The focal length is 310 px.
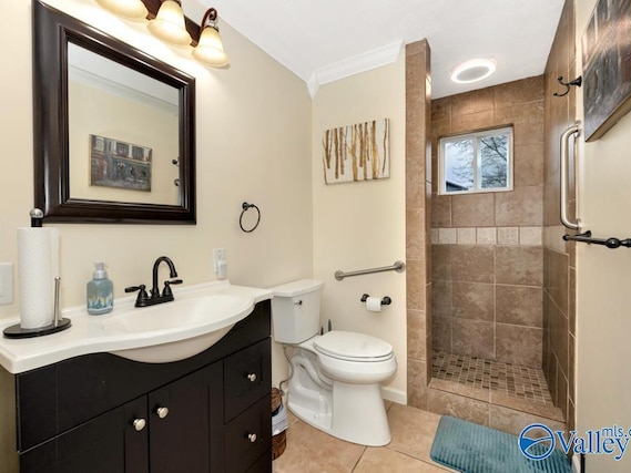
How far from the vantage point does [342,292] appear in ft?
7.64

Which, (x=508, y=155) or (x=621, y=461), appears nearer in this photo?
(x=621, y=461)

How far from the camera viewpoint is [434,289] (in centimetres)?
283

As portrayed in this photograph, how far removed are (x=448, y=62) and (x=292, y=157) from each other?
1.33 meters

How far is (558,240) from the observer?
1876 mm

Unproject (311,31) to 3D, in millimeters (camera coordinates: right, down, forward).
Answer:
(-32, -1267, 1907)

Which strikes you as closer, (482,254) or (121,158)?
(121,158)

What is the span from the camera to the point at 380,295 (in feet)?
7.13

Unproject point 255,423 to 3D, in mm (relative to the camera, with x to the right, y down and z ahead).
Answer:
(-259, 802, 1310)

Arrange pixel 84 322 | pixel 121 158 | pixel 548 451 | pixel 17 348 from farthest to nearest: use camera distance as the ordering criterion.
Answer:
pixel 548 451 > pixel 121 158 > pixel 84 322 > pixel 17 348

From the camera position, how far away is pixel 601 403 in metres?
1.18

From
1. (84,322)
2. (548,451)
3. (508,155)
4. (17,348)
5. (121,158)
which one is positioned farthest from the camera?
(508,155)

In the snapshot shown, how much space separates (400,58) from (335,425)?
2348 mm

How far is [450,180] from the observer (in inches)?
111

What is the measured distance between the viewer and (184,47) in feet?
4.76

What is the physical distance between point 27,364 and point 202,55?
4.57 ft

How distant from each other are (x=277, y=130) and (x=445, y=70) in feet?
4.54

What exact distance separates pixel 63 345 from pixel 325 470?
1.36 m

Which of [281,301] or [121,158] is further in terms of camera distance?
[281,301]

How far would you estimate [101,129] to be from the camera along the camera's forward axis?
1.15 metres

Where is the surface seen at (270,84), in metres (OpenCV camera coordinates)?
(-0.30, -1.00, 2.01)

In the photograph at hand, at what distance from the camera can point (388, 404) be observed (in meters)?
2.10

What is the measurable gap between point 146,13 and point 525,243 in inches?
110
